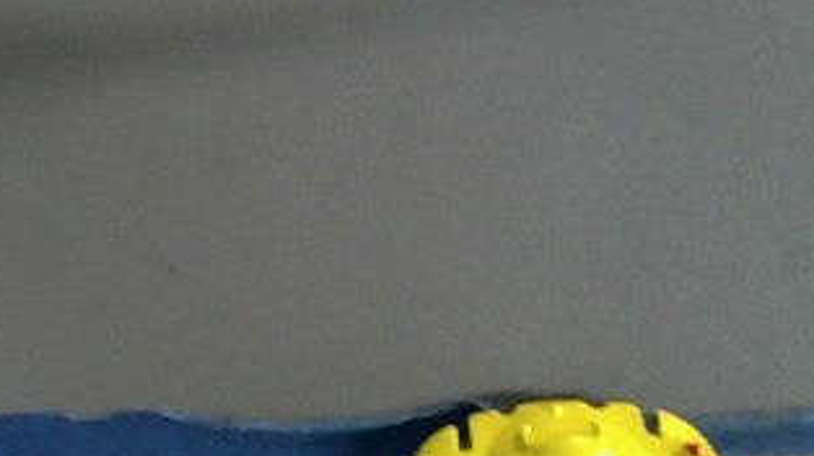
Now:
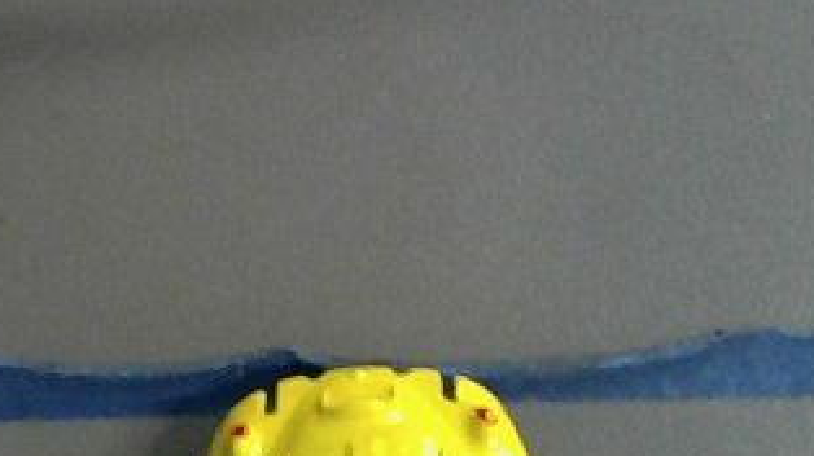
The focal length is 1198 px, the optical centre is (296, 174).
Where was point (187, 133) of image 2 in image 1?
[364, 178]
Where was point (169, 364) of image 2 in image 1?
[349, 416]
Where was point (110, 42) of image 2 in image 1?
[282, 85]
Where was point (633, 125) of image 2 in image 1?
out of view
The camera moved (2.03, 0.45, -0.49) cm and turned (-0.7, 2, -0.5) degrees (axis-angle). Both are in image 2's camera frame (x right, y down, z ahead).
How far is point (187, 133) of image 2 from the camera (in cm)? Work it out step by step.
Match in image 1: (364, 178)
Lens distortion: small
Without the rotation = (364, 178) rotated by (0.7, -2, 0.5) degrees = (322, 164)
Disparity in x = 322 − 187 = 135 px
Pixels from centre = 322 − 296 = 26 px
Depth = (focal length × move right − pixels from centre × move ahead) ÷ disparity = (1198 × 2.03 − 26 × (-0.49)) ÷ 135 = (2431.94 − (-12.74)) ÷ 135 = 2444.68 ÷ 135 = 18.1 cm
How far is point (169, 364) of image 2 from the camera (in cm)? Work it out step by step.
Match in image 1: (349, 416)
Lens distortion: small
Without the rotation = (349, 416) rotated by (0.7, -2, 0.5) degrees = (305, 401)
Disparity in x = 305 − 169 = 136 px
Pixels from centre = 305 − 296 = 9 px
Depth = (focal length × move right − pixels from centre × move ahead) ÷ disparity = (1198 × 2.03 − 9 × (-0.49)) ÷ 136 = (2431.94 − (-4.41)) ÷ 136 = 2436.35 ÷ 136 = 17.9 cm
